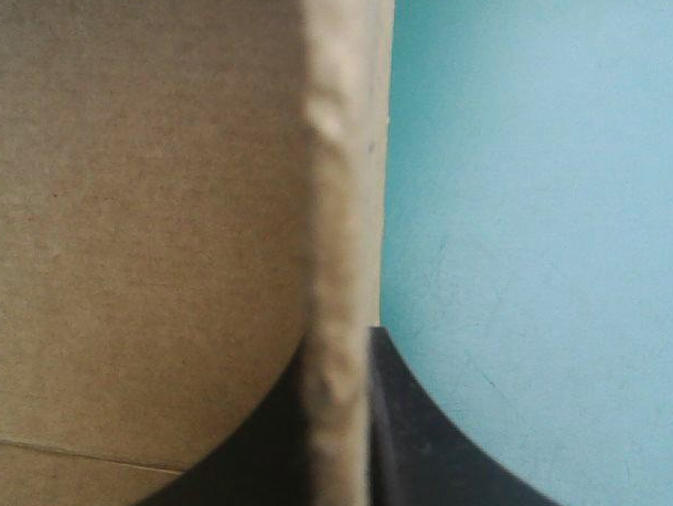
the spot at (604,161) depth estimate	35 cm.
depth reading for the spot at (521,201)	35 cm.
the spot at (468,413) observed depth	33 cm.
